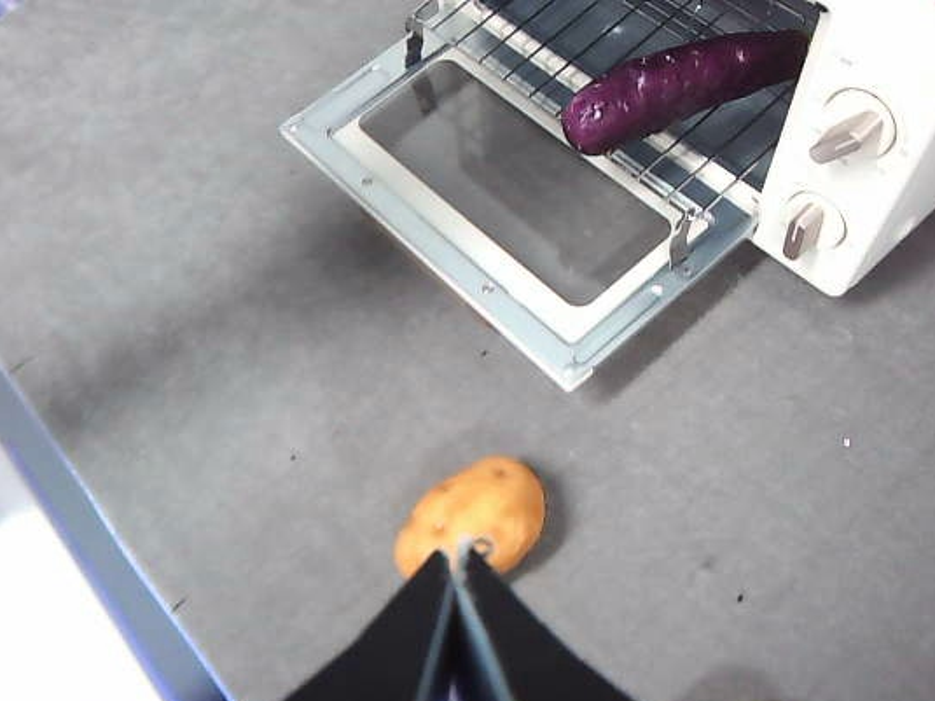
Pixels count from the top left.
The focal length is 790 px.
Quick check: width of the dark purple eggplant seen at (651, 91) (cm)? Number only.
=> 4
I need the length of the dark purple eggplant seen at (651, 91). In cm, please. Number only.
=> 15
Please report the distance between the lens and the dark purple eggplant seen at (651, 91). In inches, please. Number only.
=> 17
